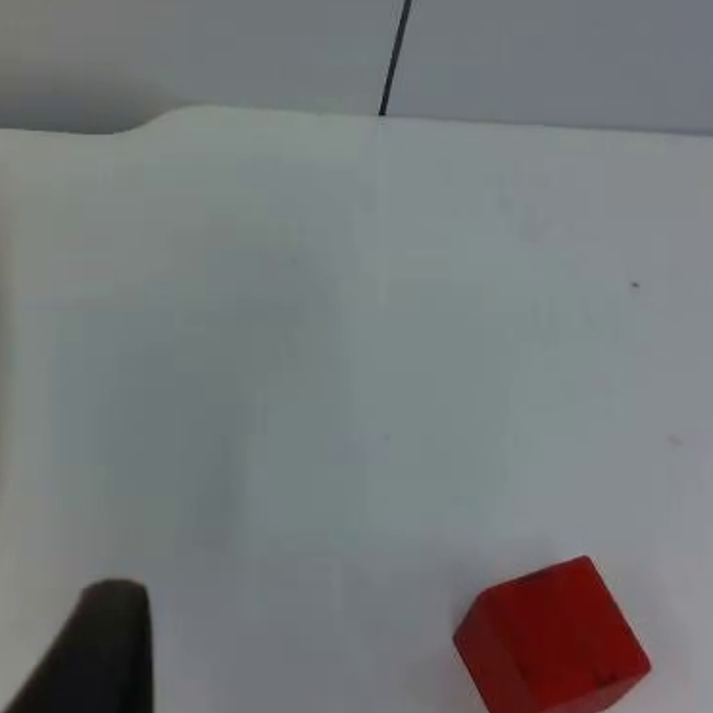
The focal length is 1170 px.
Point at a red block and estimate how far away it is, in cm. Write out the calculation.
Location: (550, 648)
Edges: (474, 685), (622, 611)
Size in the image = √((622 - 474)² + (685 - 611)²) = 165 px
Actual size ≈ 6.9 cm
Distance = focal length × actual size / size in the image = 1170 × 6.9 / 165 = 48.9 cm
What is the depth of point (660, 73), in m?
0.65
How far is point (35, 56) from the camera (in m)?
0.66
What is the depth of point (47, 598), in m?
0.51
